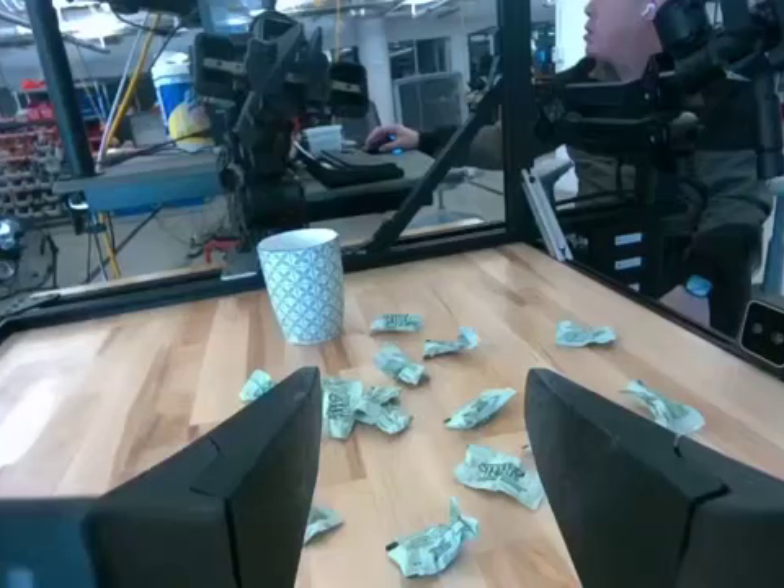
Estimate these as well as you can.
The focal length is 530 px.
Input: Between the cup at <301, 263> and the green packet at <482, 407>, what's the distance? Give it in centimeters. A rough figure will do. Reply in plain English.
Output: The cup at <301, 263> and the green packet at <482, 407> are 22 centimeters apart.
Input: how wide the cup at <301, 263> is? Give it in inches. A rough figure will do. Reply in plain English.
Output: A gripper closing on the cup at <301, 263> needs an opening of about 3 inches.
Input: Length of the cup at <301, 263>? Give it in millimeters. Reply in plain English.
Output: The estimated length of the cup at <301, 263> is 119 millimeters.
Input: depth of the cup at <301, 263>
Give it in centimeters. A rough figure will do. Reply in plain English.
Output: In camera coordinates, the cup at <301, 263> has a depth of 50 centimeters.
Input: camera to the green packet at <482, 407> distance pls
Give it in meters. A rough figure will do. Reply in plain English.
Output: Seen from the camera, the green packet at <482, 407> lies at a depth of 0.38 meters.
